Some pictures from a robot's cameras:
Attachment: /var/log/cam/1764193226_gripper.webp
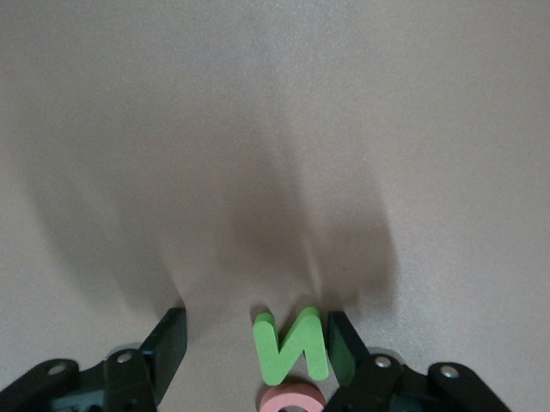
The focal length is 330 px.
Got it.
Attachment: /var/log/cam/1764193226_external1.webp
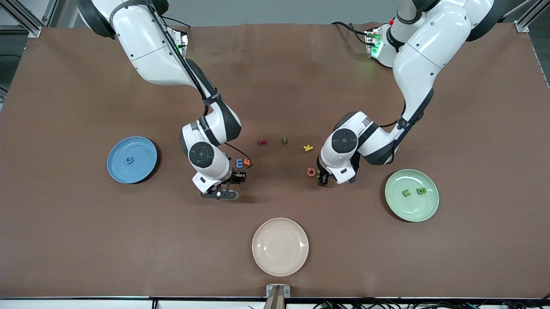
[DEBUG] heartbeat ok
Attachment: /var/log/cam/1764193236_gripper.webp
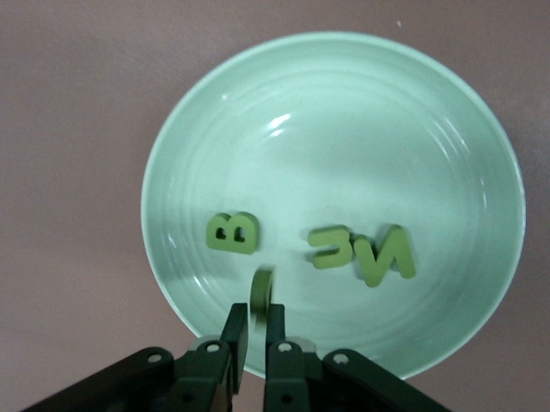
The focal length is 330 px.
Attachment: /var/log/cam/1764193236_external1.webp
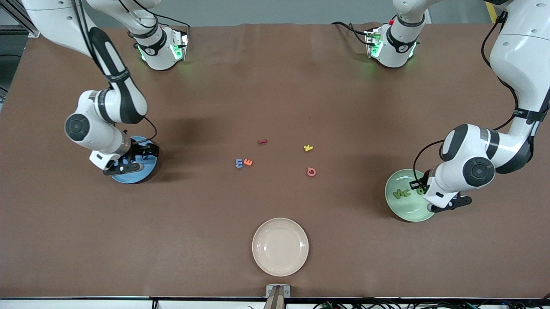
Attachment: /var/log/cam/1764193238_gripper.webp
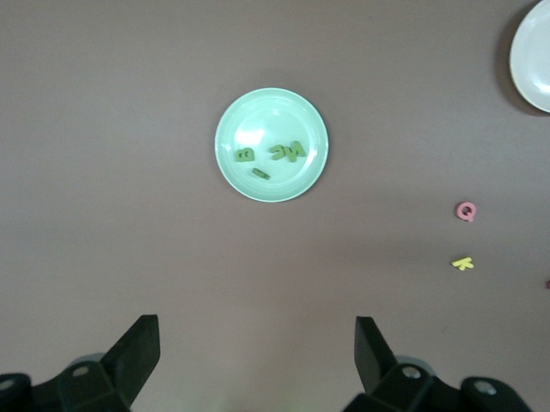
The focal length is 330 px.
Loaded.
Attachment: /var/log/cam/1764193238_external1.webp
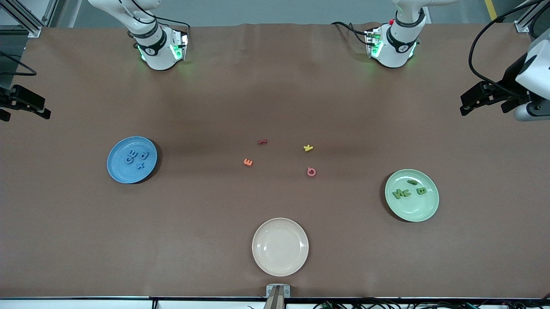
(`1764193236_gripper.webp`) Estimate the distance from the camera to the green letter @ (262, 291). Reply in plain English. It's about 15.2 cm away.
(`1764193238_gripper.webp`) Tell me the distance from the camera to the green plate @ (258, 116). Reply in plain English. 60.2 cm, roughly.
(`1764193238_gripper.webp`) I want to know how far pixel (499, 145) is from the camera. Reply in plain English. The depth is 59.7 cm.
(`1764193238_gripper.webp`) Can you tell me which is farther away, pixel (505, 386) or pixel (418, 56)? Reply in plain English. Pixel (418, 56) is farther.
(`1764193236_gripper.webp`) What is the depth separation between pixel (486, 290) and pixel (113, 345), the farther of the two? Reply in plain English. 7.7 cm behind.
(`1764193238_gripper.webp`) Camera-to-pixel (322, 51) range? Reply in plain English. About 58.3 cm from the camera.
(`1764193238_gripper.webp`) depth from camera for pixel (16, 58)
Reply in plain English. Looks like 60.4 cm.
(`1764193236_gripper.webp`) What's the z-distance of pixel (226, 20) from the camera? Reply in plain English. Close to 17.7 cm.
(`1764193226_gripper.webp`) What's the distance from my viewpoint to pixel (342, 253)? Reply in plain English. About 14.0 cm.
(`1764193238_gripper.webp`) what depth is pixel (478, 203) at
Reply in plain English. About 61.4 cm from the camera.
